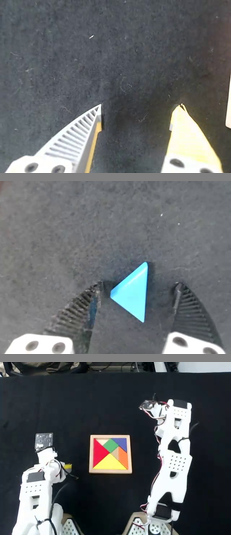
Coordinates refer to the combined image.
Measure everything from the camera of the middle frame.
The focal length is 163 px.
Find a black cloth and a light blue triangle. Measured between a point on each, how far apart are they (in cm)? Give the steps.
Black cloth: pixel (71, 224), depth: about 10.3 cm
Light blue triangle: pixel (132, 292), depth: about 11.7 cm
Offset across the image: about 6.0 cm
Depth offset = 11.7 - 10.3 = 1.4 cm
Straight-line distance = sqrt(offset across the image^2 + depth offset^2) = sqrt(6.0^2 + 1.4^2) = 6.2 cm
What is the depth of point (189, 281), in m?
0.118
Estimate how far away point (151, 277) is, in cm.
11.8
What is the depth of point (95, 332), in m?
0.149
